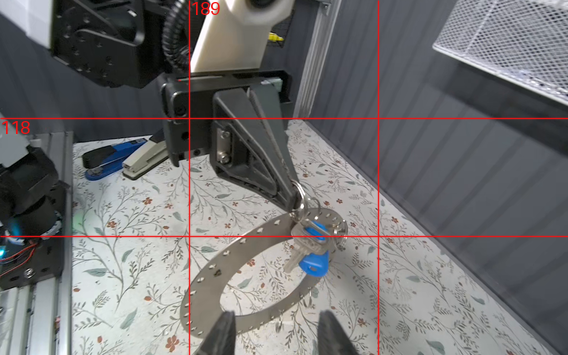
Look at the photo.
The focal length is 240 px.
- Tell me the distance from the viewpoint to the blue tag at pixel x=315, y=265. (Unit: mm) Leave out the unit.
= 152
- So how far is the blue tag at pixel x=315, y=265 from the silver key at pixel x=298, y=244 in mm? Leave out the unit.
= 16
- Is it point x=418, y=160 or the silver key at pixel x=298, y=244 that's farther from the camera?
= point x=418, y=160
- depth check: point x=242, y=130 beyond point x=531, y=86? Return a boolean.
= False
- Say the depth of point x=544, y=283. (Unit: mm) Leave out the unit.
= 476
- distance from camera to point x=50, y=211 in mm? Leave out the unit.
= 393
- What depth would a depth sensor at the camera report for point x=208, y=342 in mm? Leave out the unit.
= 72
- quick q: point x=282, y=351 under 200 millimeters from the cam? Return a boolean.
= False
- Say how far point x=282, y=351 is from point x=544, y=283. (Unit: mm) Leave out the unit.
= 520
